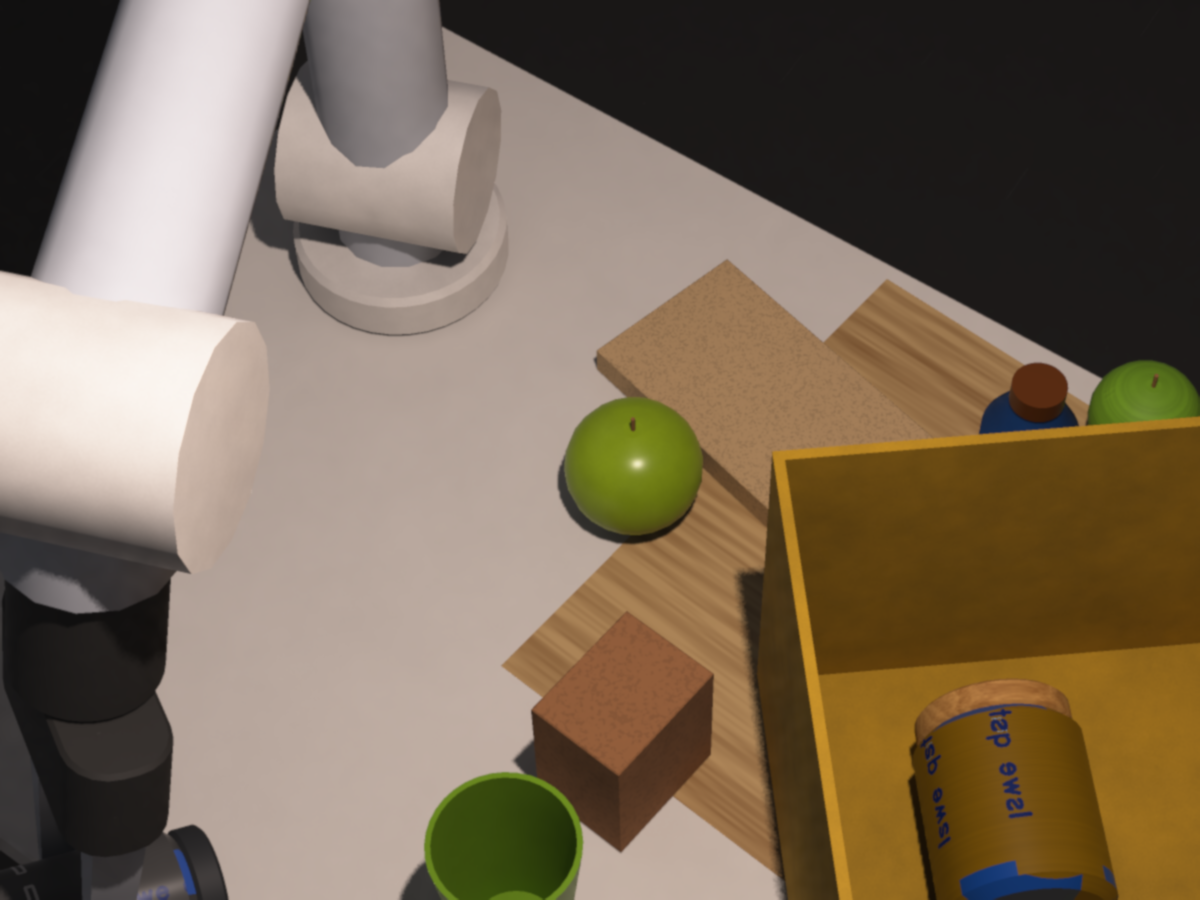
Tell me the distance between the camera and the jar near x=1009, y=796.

1.20 m

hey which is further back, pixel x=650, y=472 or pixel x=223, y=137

pixel x=650, y=472

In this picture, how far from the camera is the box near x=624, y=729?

1.22 m

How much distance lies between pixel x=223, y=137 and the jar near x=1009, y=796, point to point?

0.51 m

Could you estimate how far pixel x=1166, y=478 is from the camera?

1.20 m

